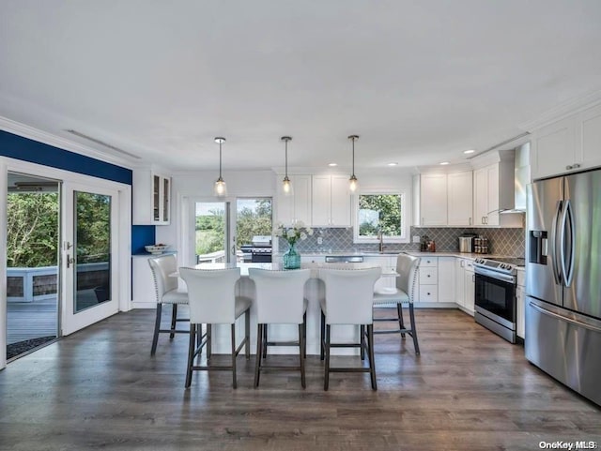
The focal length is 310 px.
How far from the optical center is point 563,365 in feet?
8.62

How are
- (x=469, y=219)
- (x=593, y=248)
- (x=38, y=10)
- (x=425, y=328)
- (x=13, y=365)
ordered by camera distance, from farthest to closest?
(x=469, y=219)
(x=425, y=328)
(x=13, y=365)
(x=593, y=248)
(x=38, y=10)

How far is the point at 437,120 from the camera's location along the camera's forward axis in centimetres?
308

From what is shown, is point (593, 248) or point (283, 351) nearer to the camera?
point (593, 248)

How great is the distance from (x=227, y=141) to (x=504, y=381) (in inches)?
149

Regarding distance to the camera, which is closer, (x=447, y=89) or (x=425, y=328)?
(x=447, y=89)

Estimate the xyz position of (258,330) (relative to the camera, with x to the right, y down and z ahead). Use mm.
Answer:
(-351, 883, 2598)

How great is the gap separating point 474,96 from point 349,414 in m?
2.67

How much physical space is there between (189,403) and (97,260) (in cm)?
315

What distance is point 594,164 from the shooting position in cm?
244

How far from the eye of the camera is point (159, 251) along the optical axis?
5.37 metres

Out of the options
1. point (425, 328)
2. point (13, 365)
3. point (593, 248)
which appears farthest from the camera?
point (425, 328)

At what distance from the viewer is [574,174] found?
257 centimetres

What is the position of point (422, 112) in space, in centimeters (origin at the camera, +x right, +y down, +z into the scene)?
(113, -105, 287)

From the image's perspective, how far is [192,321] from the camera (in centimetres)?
276

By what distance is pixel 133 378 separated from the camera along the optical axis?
2.82 meters

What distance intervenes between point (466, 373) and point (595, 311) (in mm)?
1150

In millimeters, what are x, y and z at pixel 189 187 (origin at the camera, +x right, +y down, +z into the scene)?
(-2119, -715, 5891)

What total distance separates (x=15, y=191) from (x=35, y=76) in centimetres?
343

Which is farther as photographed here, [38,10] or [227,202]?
[227,202]

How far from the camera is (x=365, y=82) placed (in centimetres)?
226

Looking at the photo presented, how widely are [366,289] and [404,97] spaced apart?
1623 millimetres

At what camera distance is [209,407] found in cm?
239
